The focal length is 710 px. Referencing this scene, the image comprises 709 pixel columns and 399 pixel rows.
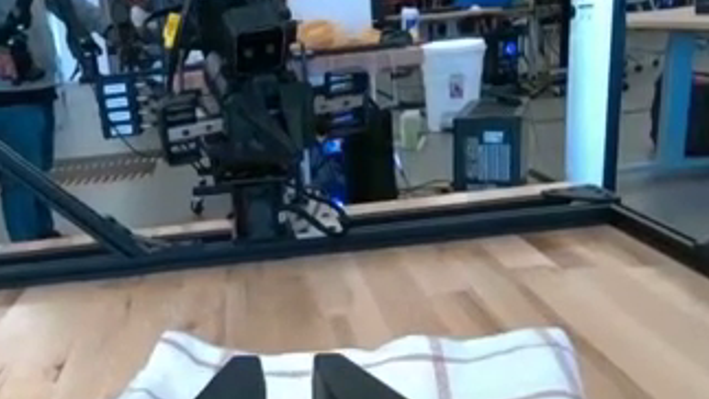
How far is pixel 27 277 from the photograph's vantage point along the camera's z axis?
704 mm

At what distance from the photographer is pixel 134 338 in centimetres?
55.4

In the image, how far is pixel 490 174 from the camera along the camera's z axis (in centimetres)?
277.3

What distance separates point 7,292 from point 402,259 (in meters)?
0.397

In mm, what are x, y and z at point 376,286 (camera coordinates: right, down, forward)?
(17, 78, 643)

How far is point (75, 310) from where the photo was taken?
2.038 feet

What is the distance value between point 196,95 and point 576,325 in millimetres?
341

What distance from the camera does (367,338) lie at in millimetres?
541

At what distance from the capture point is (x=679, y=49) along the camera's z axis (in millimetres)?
3529

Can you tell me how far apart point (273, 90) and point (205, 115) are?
0.195 ft

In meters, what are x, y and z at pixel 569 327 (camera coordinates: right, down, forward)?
(0.153, 0.095, 0.550)

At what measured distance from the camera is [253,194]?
73.5 centimetres

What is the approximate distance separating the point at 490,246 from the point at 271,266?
215 millimetres

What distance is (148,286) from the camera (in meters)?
0.670

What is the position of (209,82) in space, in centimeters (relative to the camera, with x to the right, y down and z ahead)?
(-12.1, -9.7, 59.3)

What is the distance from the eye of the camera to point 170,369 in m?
0.409
